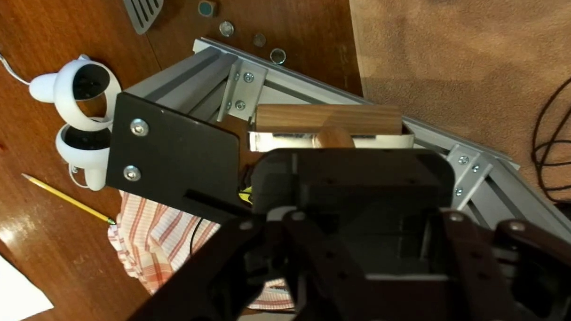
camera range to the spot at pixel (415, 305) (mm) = 86
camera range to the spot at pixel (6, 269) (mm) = 713
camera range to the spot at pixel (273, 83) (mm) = 456
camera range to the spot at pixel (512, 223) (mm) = 117
